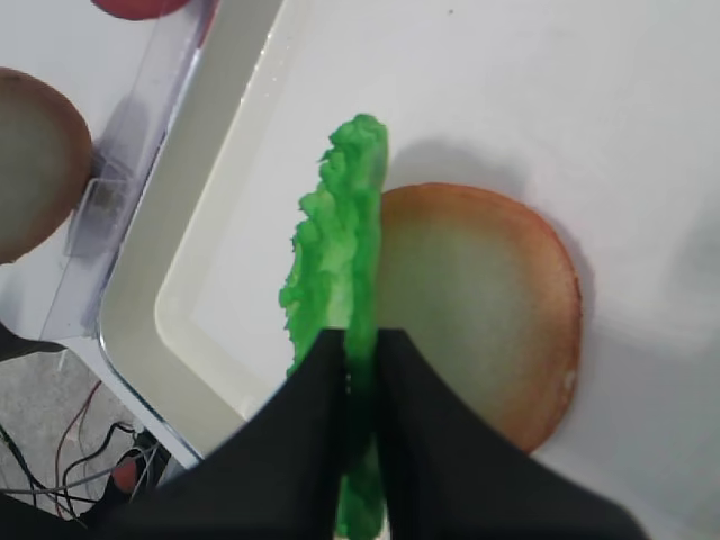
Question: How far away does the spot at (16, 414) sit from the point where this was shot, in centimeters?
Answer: 177.0 centimeters

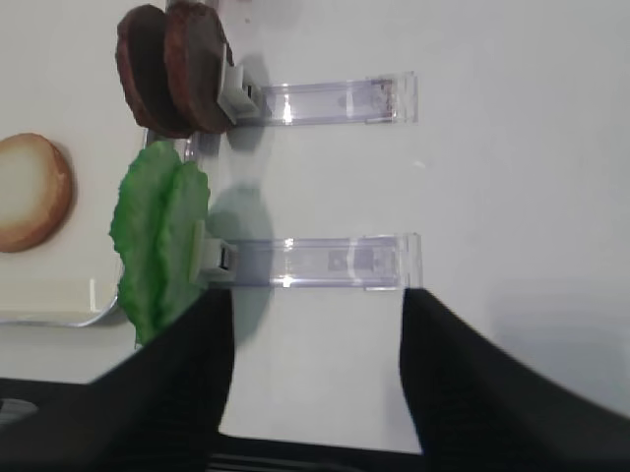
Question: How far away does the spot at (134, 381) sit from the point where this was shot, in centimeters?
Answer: 7.7 centimeters

